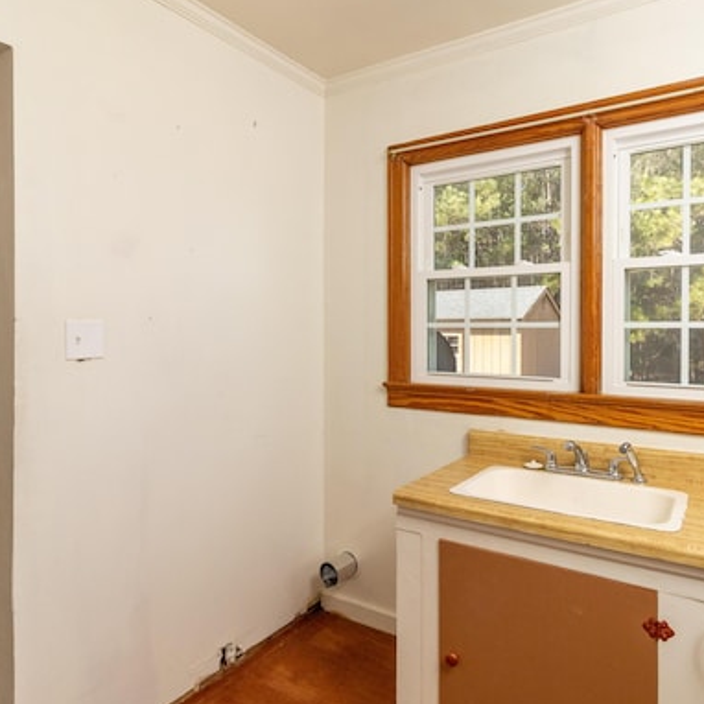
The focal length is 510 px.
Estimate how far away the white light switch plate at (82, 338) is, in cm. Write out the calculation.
Edge pixels: (84, 320), (84, 360)
True size ≈ 12.4 cm
Size in pixels = 360 − 320 = 40 px
Distance = focal length × true size / size in pixels = 510 × 12.4 / 40 = 158.1 cm
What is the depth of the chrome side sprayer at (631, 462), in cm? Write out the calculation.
Edge pixels: (623, 441), (638, 484)
True size ≈ 15.4 cm
Size in pixels = √((638 − 623)² + (484 − 441)²) = 46 px
Distance = focal length × true size / size in pixels = 510 × 15.4 / 46 = 170.7 cm
